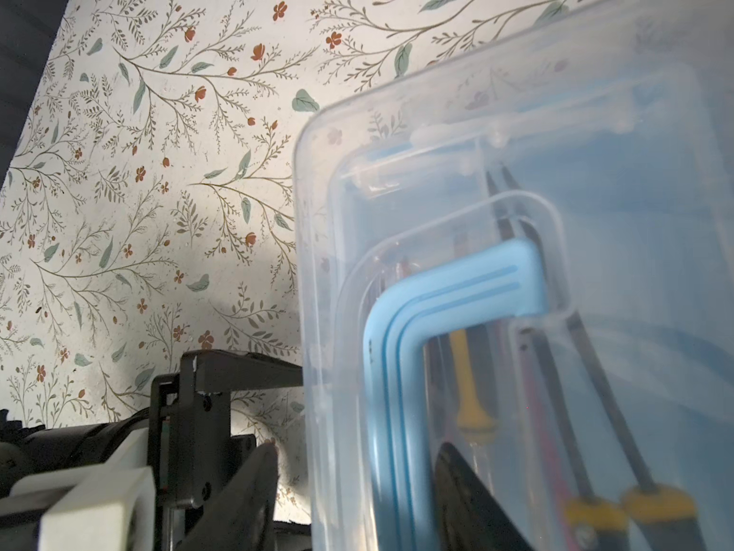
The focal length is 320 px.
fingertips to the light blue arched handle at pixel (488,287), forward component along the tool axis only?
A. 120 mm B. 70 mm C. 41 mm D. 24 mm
D

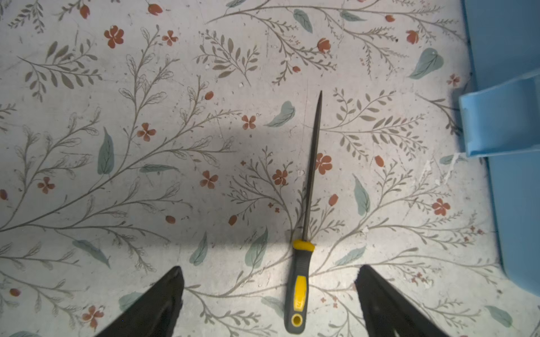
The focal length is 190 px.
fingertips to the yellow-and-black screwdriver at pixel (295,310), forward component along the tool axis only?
17 mm.

